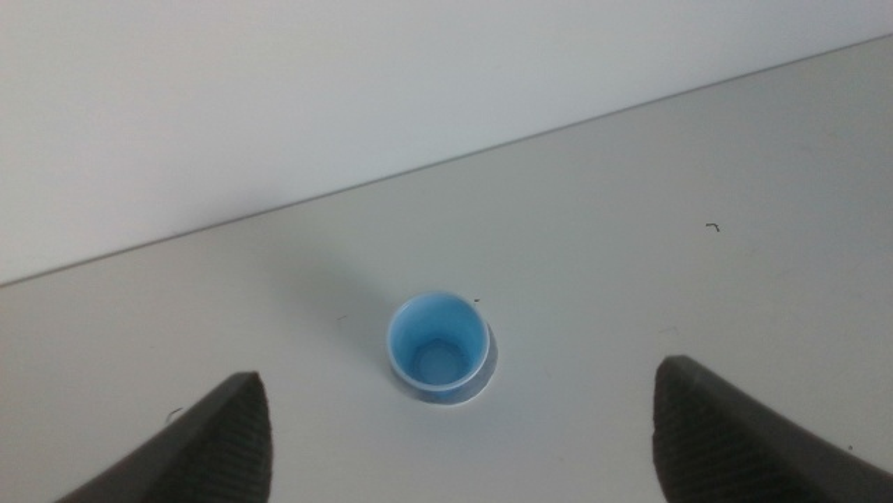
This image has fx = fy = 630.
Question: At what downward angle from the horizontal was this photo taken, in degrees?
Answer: 63

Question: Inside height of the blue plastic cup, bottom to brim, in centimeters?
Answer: 7

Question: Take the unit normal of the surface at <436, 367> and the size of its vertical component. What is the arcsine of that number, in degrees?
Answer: 86

